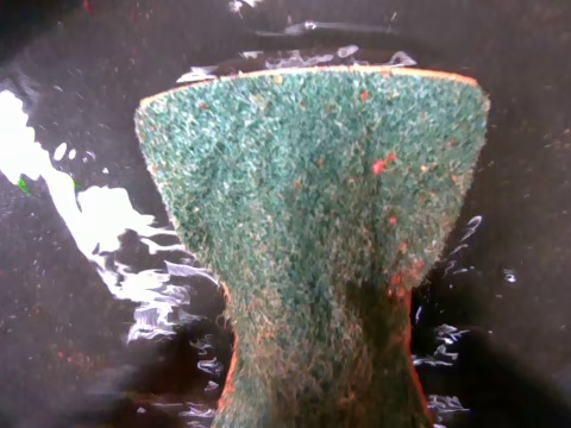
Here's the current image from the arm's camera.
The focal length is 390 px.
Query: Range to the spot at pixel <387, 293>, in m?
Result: approximately 0.070 m
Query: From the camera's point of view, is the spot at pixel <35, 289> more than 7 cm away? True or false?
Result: true
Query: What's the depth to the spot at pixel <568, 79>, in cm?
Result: approximately 7.6 cm
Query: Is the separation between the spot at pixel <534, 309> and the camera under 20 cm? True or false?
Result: true
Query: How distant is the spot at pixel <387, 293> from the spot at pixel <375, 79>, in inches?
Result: approximately 1.5 in
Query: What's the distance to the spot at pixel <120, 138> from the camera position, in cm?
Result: approximately 9.2 cm
